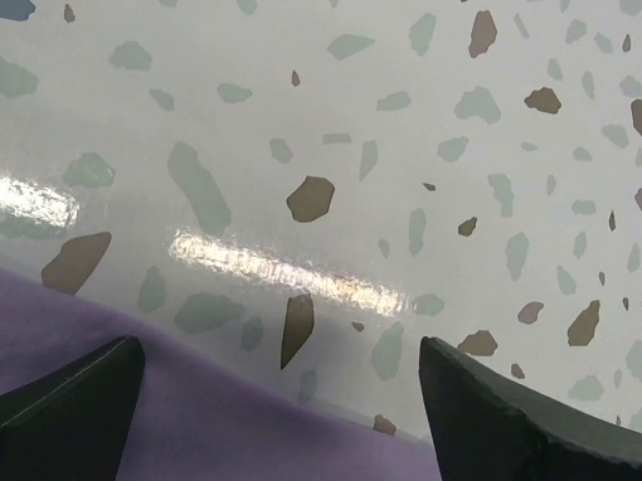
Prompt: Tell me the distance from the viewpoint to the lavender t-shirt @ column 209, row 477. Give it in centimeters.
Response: 15.5 centimeters

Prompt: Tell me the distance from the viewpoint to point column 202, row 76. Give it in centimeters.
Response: 16.1 centimeters

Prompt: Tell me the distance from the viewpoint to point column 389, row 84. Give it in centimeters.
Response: 18.7 centimeters

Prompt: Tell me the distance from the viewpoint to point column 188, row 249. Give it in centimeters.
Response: 15.7 centimeters

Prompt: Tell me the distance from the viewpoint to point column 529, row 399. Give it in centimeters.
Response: 9.5 centimeters

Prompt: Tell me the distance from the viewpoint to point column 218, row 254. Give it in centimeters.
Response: 16.1 centimeters

